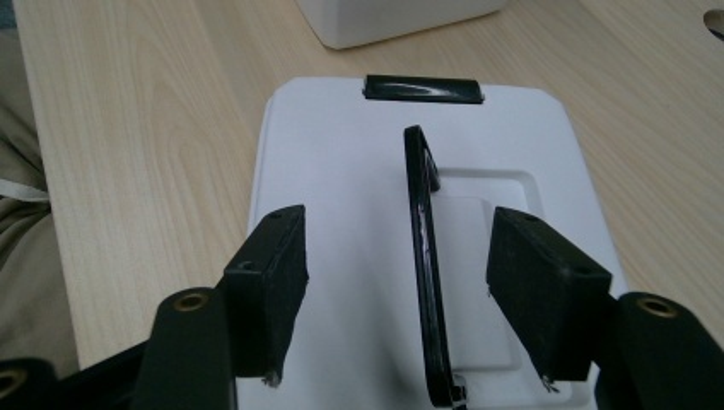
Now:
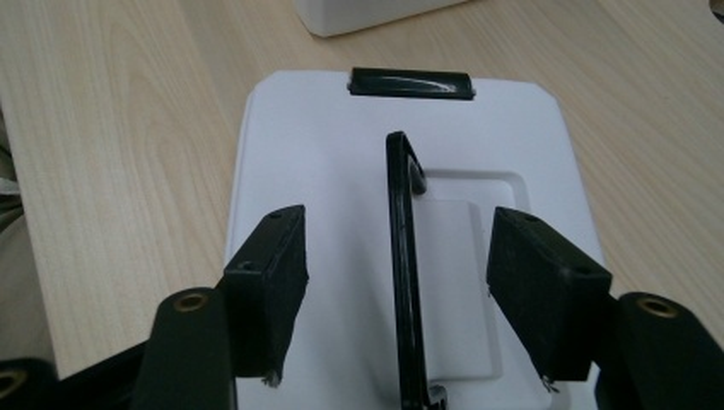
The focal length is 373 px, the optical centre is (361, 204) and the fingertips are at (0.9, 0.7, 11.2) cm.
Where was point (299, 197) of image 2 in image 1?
[316, 197]
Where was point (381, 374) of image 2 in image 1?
[401, 365]
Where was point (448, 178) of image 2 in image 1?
[461, 176]
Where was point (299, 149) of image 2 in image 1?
[317, 151]
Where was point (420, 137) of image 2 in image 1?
[433, 138]
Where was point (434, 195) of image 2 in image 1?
[448, 192]
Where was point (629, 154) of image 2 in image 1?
[634, 157]
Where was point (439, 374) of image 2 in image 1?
[458, 365]
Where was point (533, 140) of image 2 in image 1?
[542, 141]
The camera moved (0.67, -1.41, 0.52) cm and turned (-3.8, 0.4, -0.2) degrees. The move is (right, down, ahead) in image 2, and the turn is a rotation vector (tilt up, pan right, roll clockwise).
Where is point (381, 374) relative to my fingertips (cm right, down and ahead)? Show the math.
Same point in image 1: (401, 365)
Lens distortion: small
Without the rotation = (401, 365) rotated by (3.8, -0.4, 0.2) degrees = (397, 336)
Parallax in y = 336 − 374 = -38 px
Pixels from centre = 336 − 204 = 132 px
Depth = (focal length × move down − pixels from centre × move ahead) / parallax = (373 × (-1.41) − 132 × 0.52) / (-38) = (-525.93 − 68.64) / (-38) = -594.57 / (-38) = 15.6 cm
Right of the camera = (x − centre x) × depth / focal length = (381 − 361) × 15.6 / 373 = 0.8 cm
Down from the camera = (y − centre y) × depth / focal length = (374 − 204) × 15.6 / 373 = 7.1 cm
Offset = (right, down, depth) − fingertips = (0.8, 7.1, 15.6) − (0.9, 0.7, 11.2) = (-0.1, 6.4, 4.4) cm
Would the fingertips close on that exact spot? no
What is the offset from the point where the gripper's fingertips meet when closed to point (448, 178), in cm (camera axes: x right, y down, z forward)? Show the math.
Same point in image 1: (461, 176)
Lens distortion: small
Without the rotation = (461, 176) rotated by (3.8, -0.4, 0.2) degrees = (459, 151)
Parallax in y = 151 − 178 = -27 px
Pixels from centre = 151 − 204 = -53 px
Depth = (focal length × move down − pixels from centre × move ahead) / parallax = (373 × (-1.41) − (-53) × 0.52) / (-27) = (-525.93 − (-27.56)) / (-27) = -498.37 / (-27) = 18.5 cm
Right of the camera = (x − centre x) × depth / focal length = (448 − 361) × 18.5 / 373 = 4.3 cm
Down from the camera = (y − centre y) × depth / focal length = (178 − 204) × 18.5 / 373 = -1.3 cm
Offset = (right, down, depth) − fingertips = (4.3, -1.3, 18.5) − (0.9, 0.7, 11.2) = (3.4, -2.0, 7.3) cm
Would the fingertips close on that exact spot? no
